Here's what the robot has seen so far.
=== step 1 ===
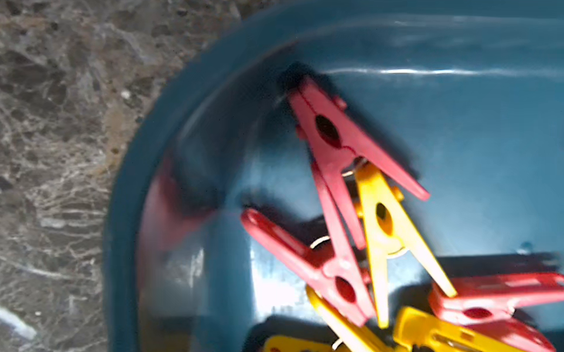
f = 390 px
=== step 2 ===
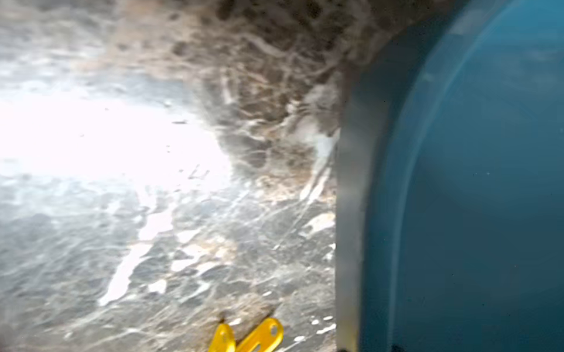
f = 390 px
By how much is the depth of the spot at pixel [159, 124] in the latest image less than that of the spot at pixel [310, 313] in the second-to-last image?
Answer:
4.3 centimeters
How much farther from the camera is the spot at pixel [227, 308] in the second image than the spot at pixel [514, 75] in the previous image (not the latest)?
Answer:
6.0 centimeters
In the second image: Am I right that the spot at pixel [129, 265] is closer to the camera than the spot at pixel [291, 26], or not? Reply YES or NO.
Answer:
NO
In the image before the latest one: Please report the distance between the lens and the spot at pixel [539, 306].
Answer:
14.9 centimeters
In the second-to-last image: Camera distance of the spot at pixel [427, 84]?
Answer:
12.4 centimeters
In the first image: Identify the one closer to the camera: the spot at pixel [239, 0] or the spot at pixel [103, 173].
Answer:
the spot at pixel [239, 0]
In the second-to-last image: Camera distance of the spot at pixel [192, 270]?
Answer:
12.7 centimeters
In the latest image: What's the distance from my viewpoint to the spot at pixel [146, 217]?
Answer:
13.0 centimeters
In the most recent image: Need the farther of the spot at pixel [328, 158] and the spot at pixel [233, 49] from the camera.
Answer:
the spot at pixel [328, 158]
